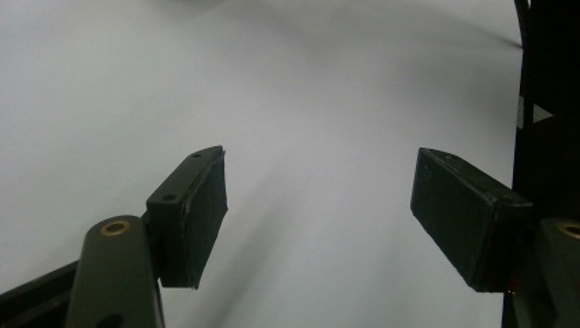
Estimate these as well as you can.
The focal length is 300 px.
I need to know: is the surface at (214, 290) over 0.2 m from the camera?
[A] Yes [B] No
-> [B]
